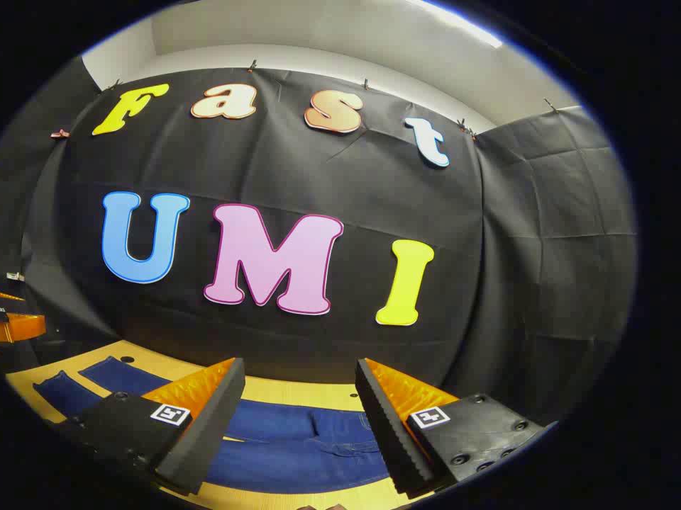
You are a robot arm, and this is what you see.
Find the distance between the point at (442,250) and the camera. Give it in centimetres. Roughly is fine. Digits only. 71
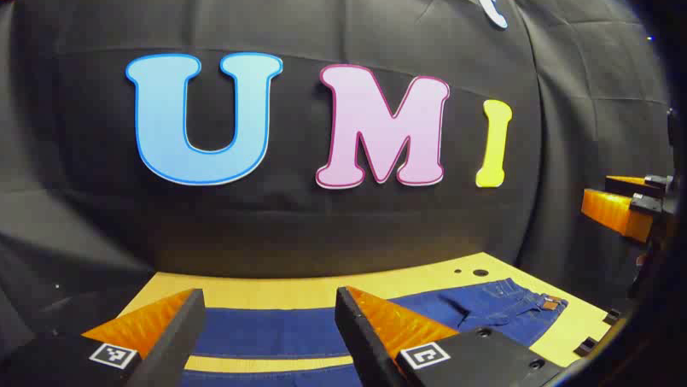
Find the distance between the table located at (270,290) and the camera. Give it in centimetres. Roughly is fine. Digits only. 66
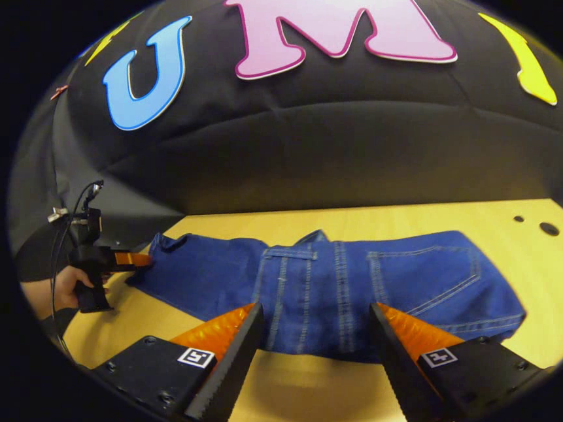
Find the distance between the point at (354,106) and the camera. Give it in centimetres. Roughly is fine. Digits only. 28
